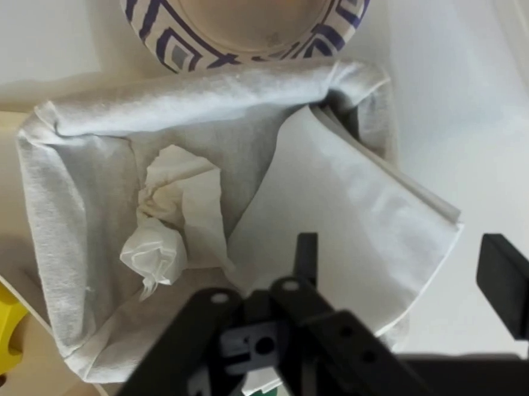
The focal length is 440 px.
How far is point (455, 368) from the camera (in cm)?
9.4
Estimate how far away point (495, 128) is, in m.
0.274
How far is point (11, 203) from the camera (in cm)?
31.5
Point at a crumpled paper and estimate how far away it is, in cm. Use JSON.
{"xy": [159, 239], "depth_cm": 23.5}
